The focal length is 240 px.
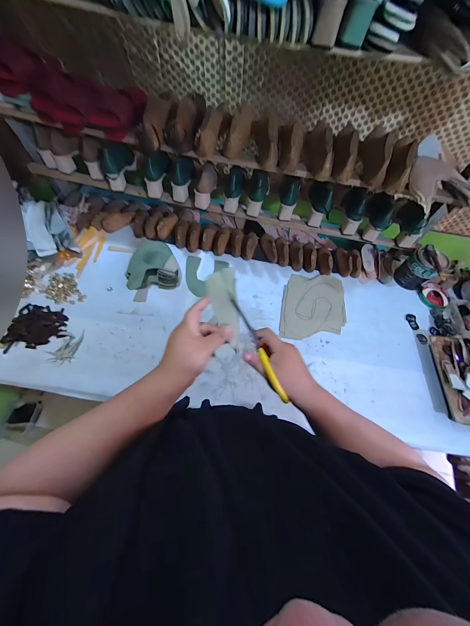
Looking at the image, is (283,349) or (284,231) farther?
(284,231)

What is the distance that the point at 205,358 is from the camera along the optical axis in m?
0.350

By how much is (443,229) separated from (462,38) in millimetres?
951

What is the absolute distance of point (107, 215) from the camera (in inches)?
35.99

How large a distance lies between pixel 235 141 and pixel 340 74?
0.440 metres

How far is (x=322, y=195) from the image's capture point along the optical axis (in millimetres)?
804

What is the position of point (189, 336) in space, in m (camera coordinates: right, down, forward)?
(-0.068, 0.036, 0.358)

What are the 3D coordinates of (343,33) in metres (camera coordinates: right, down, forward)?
(0.207, -0.533, 0.449)

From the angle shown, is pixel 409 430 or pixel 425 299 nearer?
pixel 409 430

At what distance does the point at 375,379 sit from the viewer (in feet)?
2.388

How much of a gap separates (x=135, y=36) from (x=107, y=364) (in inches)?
41.49

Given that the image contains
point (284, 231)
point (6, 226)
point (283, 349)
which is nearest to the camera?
point (283, 349)

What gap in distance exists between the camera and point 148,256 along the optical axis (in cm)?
78.7

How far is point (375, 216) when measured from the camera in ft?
2.613

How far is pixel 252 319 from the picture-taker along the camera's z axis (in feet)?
2.623

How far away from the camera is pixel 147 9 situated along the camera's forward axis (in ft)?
1.521

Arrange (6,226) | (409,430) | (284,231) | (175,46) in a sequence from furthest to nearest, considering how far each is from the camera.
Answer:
(6,226) > (284,231) > (175,46) > (409,430)

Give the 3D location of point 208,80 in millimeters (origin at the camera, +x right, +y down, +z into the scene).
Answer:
(-92, -815, 826)

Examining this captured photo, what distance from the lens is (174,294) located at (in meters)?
0.824

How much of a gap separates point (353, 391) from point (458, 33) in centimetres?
78.6

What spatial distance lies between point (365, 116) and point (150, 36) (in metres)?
0.762

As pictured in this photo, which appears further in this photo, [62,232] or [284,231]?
[284,231]

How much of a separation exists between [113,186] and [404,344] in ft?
3.783
